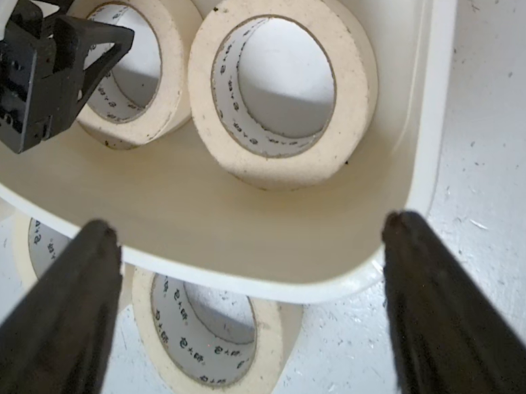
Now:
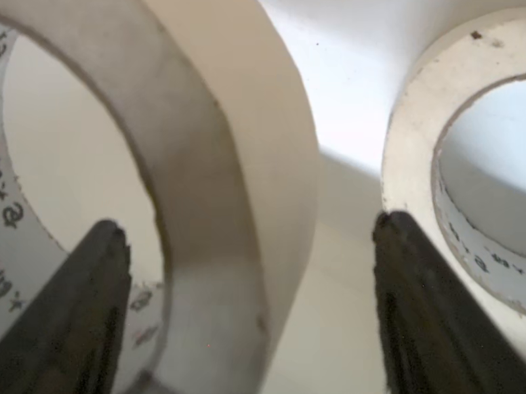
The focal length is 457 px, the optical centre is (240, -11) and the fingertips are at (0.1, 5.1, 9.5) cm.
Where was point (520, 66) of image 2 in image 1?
[237, 19]
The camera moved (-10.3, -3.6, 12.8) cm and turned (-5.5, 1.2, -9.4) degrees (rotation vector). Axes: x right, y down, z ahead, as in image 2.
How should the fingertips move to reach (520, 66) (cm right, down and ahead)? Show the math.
Same point in image 1: (237, 19)
Lens distortion: small
Corrected for the turn = (237, 19) rotated by (5.5, -1.2, 9.4) degrees = (226, -26)
Parallax in x = 226 - 520 = -294 px
Pixels from centre = 226 - 240 = -14 px
Depth = (focal length × move right - pixels from centre × move ahead) / parallax = (457 × (-10.3) - (-14) × 12.8) / (-294) = (-4707.1 - (-179.2)) / (-294) = -4527.9 / (-294) = 15.4 cm
Right of the camera ≈ 9.4 cm
Down from the camera ≈ 2.4 cm
From the fingertips = (right, down, depth) - fingertips = (9.4, 2.4, 15.4) - (0.1, 5.1, 9.5) = (9.3, -2.7, 5.9) cm
Is that point where the fingertips would close? no
